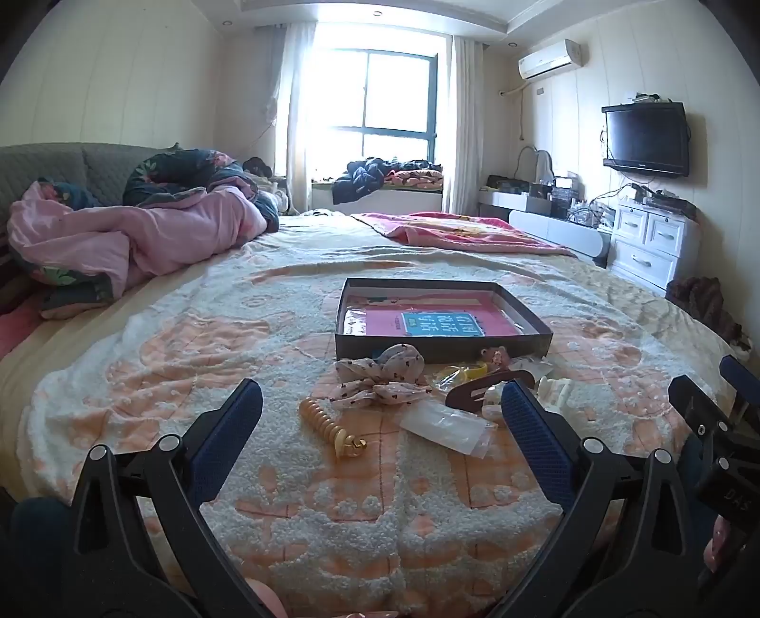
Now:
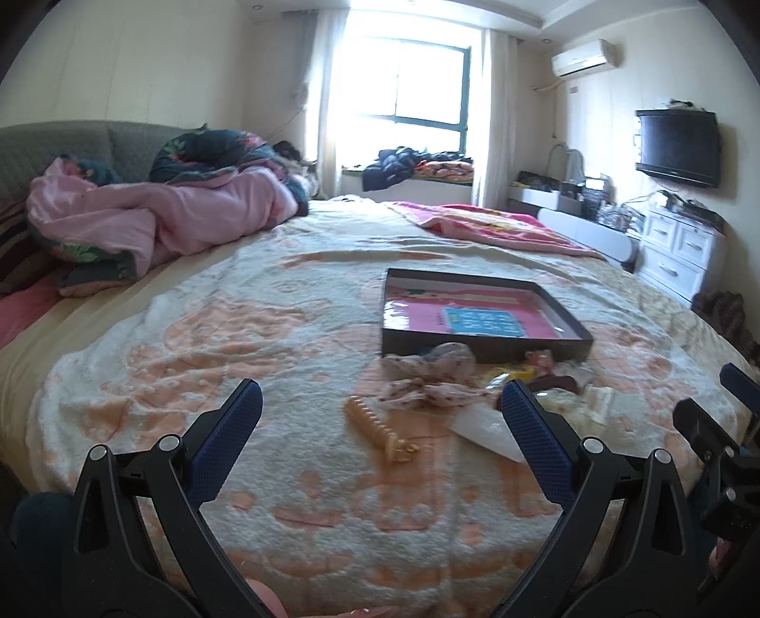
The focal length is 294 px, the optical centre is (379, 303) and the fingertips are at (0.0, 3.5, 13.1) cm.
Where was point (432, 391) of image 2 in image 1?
[380, 390]
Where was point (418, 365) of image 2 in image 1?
[369, 367]
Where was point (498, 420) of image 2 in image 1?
[445, 414]
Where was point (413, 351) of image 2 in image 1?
[366, 354]
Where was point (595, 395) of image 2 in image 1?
[550, 387]
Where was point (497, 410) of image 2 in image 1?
[447, 406]
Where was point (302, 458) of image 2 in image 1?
[260, 455]
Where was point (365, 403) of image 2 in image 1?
[318, 404]
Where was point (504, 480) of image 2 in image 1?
[455, 472]
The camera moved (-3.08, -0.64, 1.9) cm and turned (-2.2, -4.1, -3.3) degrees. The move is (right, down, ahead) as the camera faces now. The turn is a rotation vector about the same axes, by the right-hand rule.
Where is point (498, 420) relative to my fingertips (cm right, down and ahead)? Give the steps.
In image 1: (445, 414)
Lens distortion: too large to triangulate
Depth ≈ 22.2 cm
Right of the camera ≈ 10.2 cm
Down from the camera ≈ 10.0 cm
From the fingertips = (right, down, depth) - fingertips = (10.2, 10.0, 22.2) - (0.0, 3.5, 13.1) = (10.2, 6.5, 9.1) cm
Between the fingers? no
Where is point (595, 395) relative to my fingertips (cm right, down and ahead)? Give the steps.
In image 1: (550, 387)
Lens distortion: too large to triangulate
Depth ≈ 22.7 cm
Right of the camera ≈ 22.1 cm
Down from the camera ≈ 9.4 cm
From the fingertips = (right, down, depth) - fingertips = (22.1, 9.4, 22.7) - (0.0, 3.5, 13.1) = (22.1, 5.9, 9.6) cm
Between the fingers? no
